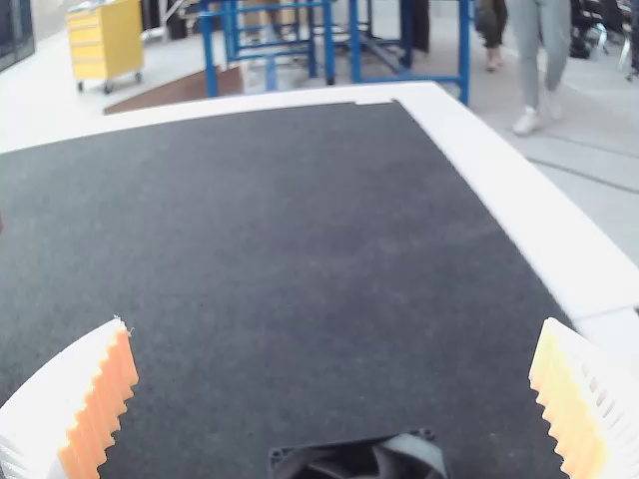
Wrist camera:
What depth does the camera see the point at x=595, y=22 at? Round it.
The scene depth at the point at x=595, y=22 is 18 feet.
